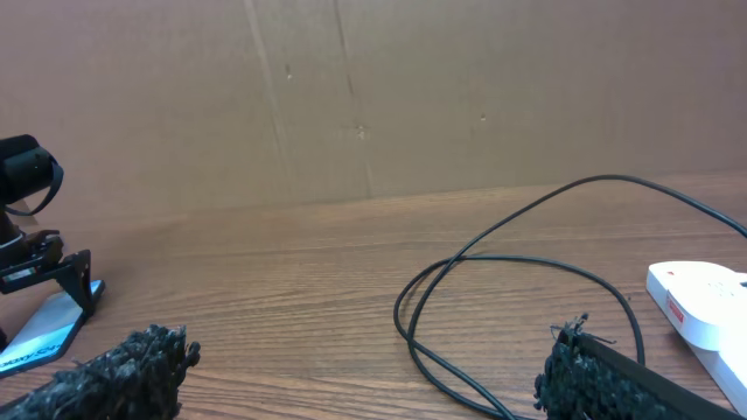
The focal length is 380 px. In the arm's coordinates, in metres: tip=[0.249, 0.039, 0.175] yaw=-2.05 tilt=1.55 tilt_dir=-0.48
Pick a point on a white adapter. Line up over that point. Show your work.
White adapter: pixel (696, 289)
Going straight down, the gripper lands: below the picture
Error right in the picture ≈ 0.222 m
Error up in the picture ≈ 0.160 m
Picture right, in the arm's axes = (cos(yaw), sin(yaw)) = (cos(-2.05), sin(-2.05)) = (-0.461, -0.887)
Picture up, in the arm's axes = (-sin(yaw), cos(yaw)) = (0.887, -0.461)
Move = error right · picture right + error up · picture up = 0.222 · (-0.461, -0.887) + 0.160 · (0.887, -0.461) = (0.040, -0.271) m
Target = tip + move = (0.249, 0.039) + (0.040, -0.271) = (0.289, -0.232) m
Distance to move = √(0.040² + (-0.271)²) = 0.274 m
Lined up to begin with (within 0.02 m)? 0.274 ≥ 0.02, so no
